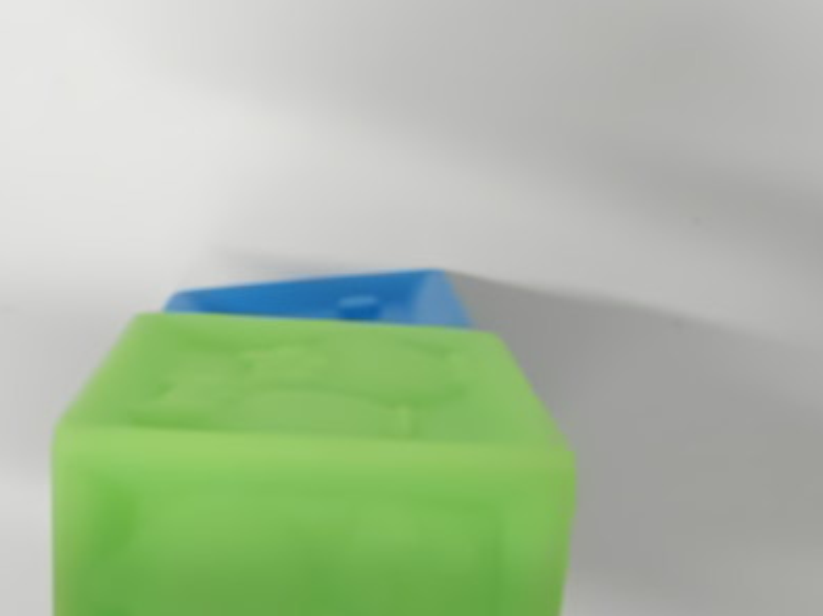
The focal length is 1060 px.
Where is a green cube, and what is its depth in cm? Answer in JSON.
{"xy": [314, 514], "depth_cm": 10.6}
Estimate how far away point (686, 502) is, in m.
0.221
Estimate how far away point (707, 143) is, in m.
0.200
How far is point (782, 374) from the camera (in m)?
0.213
